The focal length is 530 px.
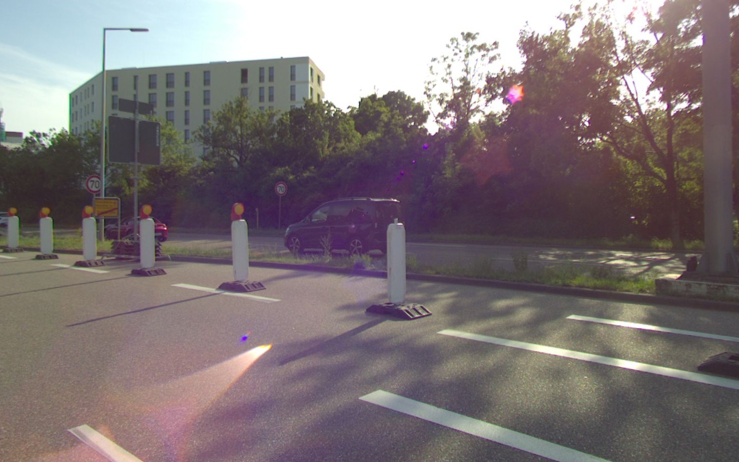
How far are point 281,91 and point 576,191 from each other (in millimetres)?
57554

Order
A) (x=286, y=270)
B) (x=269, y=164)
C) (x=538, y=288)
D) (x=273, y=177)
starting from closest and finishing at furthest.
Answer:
(x=538, y=288) → (x=286, y=270) → (x=273, y=177) → (x=269, y=164)

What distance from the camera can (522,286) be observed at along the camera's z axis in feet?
29.2

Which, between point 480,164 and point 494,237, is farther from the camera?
point 480,164

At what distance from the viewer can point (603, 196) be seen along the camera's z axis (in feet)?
89.7

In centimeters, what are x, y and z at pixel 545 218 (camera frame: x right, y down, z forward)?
(894, -61, 2694)

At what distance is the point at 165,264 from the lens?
45.4 feet

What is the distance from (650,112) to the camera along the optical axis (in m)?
25.8

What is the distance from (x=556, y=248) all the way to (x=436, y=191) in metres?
8.31

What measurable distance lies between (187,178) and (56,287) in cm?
3381

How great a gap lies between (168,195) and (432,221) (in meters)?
31.4

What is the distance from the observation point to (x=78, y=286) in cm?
1001

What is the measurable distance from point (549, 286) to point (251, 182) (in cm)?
2780

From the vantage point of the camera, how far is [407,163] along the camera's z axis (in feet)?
94.4

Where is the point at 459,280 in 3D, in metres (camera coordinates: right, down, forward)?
(1.63, 0.86, 9.68)

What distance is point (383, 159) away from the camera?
2965 cm

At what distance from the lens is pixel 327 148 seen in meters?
39.1

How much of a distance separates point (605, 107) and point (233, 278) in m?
19.3

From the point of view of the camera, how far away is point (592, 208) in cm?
2560

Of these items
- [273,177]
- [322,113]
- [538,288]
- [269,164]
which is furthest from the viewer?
[322,113]

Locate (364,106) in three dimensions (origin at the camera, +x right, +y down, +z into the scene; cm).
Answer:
(-43, -1188, 5172)

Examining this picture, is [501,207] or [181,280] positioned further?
[501,207]

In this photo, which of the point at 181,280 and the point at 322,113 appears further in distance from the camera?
the point at 322,113
